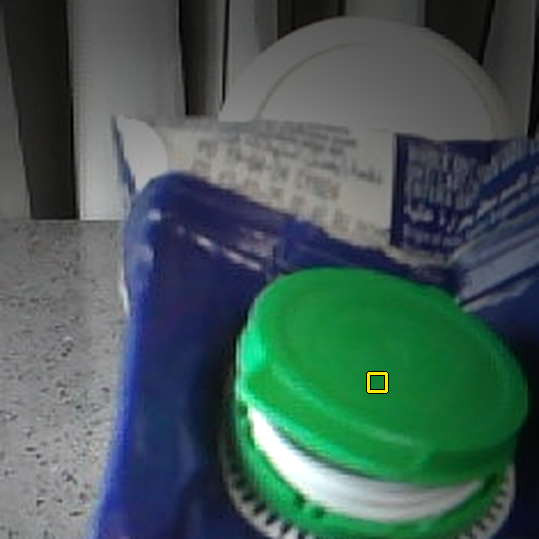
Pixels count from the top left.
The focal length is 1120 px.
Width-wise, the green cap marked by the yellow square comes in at 2.9 cm.
